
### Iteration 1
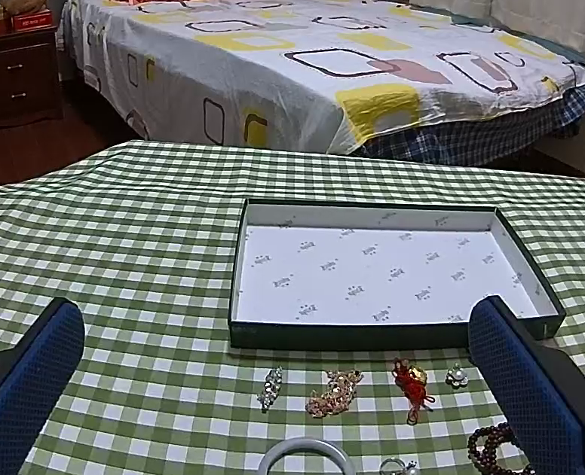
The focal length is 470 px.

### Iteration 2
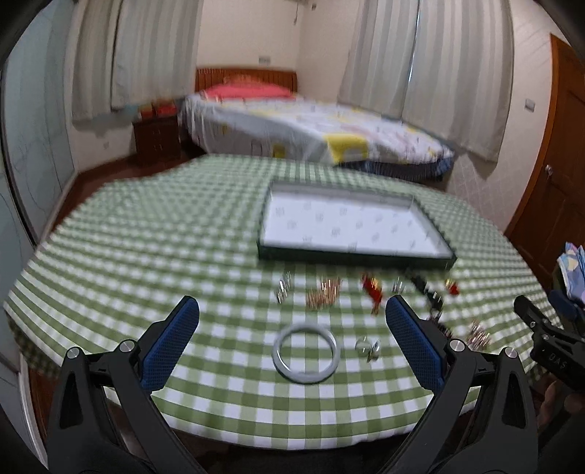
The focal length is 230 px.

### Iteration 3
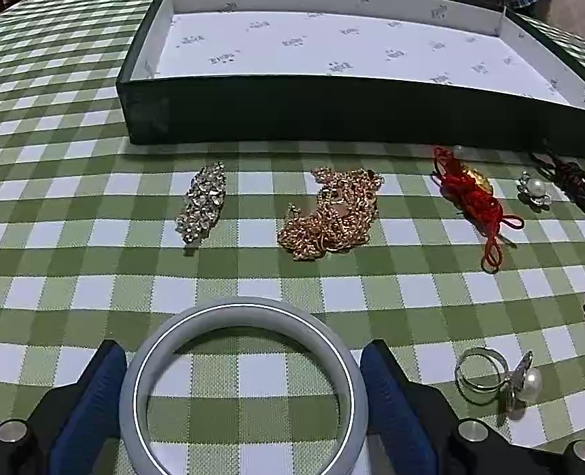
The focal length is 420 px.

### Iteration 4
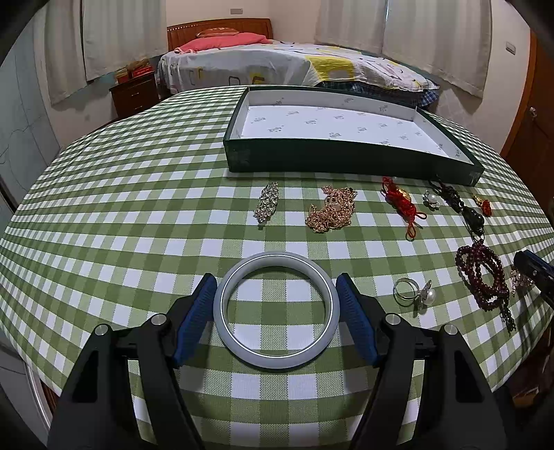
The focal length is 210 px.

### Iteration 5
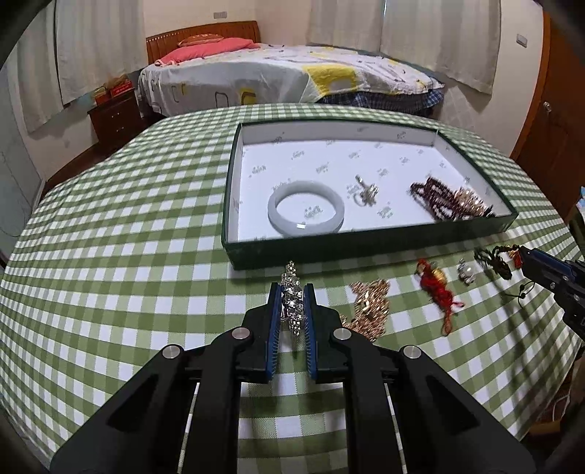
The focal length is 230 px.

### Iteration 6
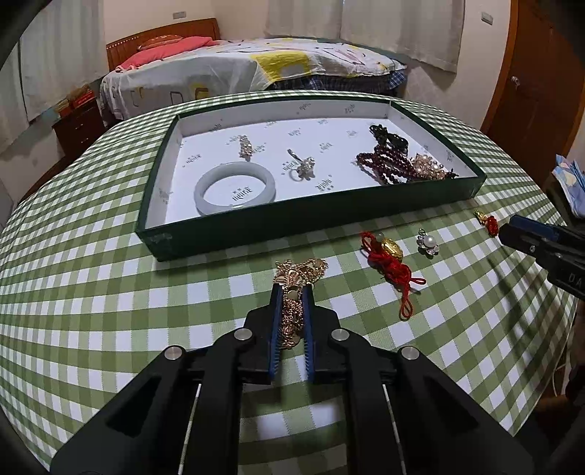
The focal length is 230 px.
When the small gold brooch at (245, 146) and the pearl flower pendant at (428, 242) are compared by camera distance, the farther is the small gold brooch.
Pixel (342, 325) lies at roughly 12.1 centimetres from the camera.
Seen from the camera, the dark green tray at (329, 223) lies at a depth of 16.2 centimetres.
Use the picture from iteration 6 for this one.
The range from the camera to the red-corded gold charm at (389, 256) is 13.8 centimetres.
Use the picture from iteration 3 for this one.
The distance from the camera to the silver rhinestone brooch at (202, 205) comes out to 16.3 centimetres.
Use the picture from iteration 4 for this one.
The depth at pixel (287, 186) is 18.5 centimetres.
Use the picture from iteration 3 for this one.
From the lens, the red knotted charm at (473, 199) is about 17.2 centimetres away.
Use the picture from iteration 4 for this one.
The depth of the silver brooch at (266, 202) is 16.9 centimetres.
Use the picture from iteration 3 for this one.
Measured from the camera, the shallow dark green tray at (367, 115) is 19.2 centimetres away.
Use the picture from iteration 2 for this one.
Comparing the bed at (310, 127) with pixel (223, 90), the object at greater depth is pixel (223, 90).
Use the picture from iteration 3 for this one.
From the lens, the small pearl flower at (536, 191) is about 18.8 centimetres away.
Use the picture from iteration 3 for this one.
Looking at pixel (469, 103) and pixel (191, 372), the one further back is pixel (469, 103).
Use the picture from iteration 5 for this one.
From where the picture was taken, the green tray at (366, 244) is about 16.2 centimetres away.
